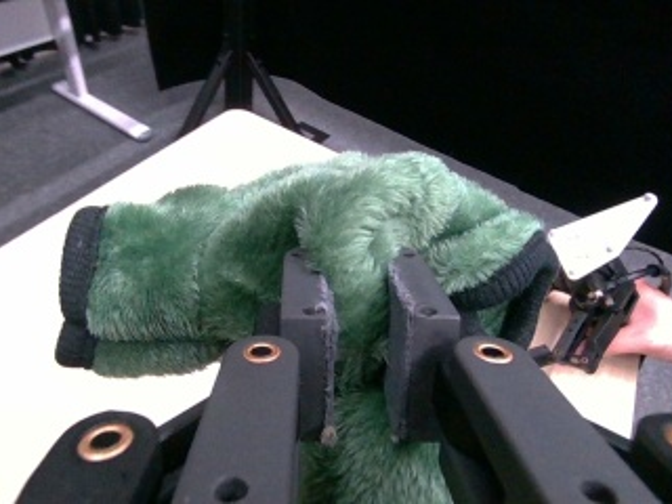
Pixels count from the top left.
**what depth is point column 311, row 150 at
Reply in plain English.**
The range from the camera to point column 311, row 150 is 0.64 m.

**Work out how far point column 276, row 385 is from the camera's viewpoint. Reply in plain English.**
The camera is separated from point column 276, row 385 by 0.06 m.

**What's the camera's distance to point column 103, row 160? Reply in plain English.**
Looking through the camera, point column 103, row 160 is about 1.55 m away.

